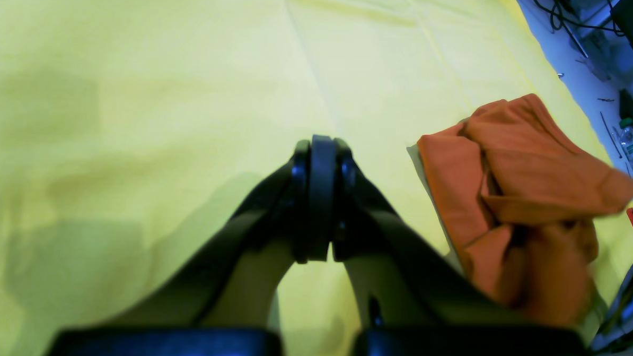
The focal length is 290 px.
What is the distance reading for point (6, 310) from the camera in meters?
0.102

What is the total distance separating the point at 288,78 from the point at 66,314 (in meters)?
0.177

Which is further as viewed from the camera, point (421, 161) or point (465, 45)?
point (465, 45)

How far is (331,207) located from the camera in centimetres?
9.6

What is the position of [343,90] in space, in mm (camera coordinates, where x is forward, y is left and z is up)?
(233, -22, 71)

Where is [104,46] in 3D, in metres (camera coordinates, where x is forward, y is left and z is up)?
(0.157, 0.117, 0.072)

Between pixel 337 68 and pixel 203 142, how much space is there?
0.134 m

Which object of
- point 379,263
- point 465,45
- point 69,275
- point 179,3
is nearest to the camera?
point 379,263

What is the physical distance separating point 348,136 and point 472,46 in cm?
29.0

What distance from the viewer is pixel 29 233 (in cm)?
11.3

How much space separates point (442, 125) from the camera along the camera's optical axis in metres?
0.278

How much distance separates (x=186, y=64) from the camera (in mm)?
176

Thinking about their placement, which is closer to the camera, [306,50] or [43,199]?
[43,199]

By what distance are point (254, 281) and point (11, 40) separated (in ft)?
0.573

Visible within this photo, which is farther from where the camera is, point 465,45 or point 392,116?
point 465,45

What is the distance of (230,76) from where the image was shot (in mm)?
188

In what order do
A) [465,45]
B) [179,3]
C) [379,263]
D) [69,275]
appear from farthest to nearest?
1. [465,45]
2. [179,3]
3. [69,275]
4. [379,263]

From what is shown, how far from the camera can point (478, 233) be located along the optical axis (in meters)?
0.231

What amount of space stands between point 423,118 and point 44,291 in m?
0.276

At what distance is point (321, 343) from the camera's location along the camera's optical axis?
0.479ft

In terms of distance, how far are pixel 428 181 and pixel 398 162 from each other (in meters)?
0.031

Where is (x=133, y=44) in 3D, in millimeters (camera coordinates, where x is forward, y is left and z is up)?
(166, 106, 78)

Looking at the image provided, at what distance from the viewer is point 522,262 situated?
0.242 metres
